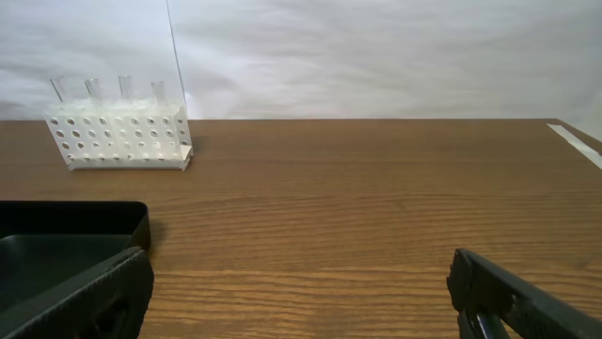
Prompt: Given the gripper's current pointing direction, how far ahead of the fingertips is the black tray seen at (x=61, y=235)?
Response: 15.8 cm in the pointing direction.

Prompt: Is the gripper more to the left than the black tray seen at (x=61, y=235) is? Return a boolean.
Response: False

